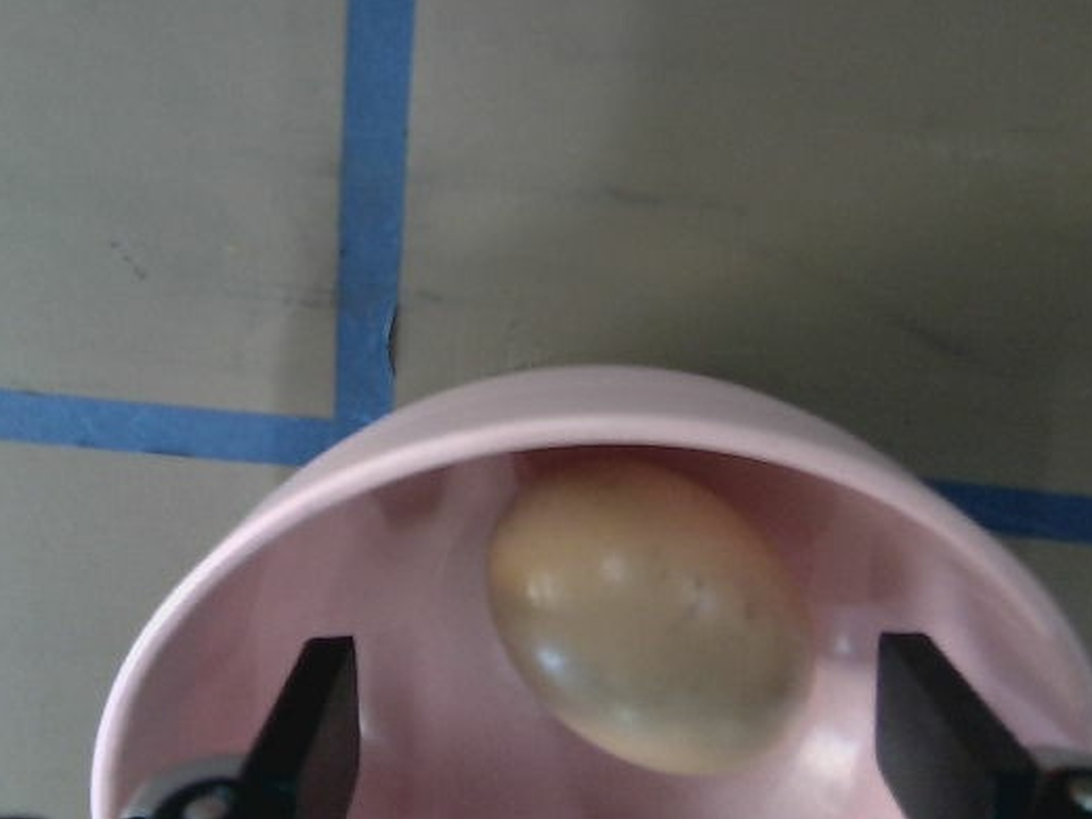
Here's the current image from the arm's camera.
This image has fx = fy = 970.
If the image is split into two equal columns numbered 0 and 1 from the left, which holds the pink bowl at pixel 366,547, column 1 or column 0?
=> column 0
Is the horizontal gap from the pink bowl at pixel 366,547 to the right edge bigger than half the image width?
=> yes
